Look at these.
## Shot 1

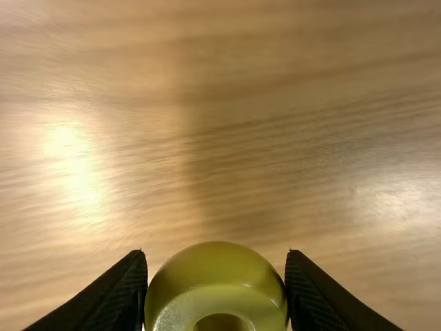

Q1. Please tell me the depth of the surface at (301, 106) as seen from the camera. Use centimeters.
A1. 12.0 cm

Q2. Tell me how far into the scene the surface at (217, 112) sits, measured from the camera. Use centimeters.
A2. 11.7 cm

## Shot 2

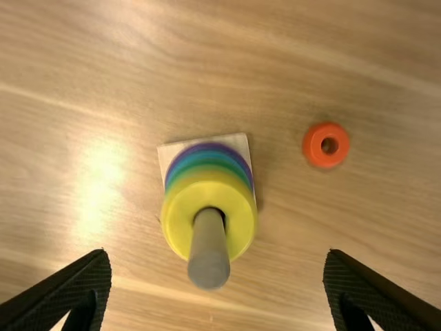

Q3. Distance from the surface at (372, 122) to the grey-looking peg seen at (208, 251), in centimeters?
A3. 25.2 cm

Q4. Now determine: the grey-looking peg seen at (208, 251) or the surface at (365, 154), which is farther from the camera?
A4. the surface at (365, 154)

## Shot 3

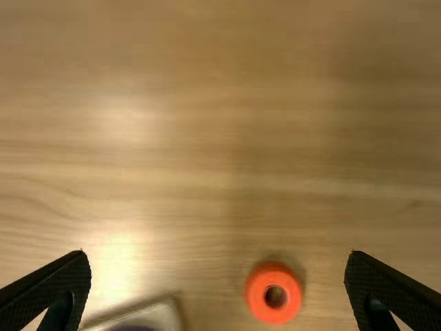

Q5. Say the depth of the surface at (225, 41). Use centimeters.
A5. 23.4 cm

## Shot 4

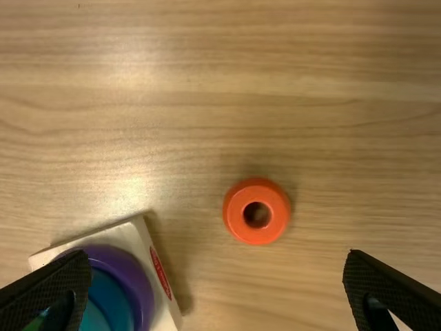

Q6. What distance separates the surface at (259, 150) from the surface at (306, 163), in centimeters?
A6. 3.3 cm

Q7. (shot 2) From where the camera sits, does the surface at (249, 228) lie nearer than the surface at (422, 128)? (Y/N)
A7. Y

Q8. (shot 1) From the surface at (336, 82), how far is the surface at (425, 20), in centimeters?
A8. 4.4 cm

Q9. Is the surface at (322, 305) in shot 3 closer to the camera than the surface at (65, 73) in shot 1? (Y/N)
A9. N

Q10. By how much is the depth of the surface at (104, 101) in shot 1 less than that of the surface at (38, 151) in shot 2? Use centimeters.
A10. 15.1 cm

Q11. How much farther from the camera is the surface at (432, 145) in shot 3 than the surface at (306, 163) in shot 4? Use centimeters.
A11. 4.0 cm

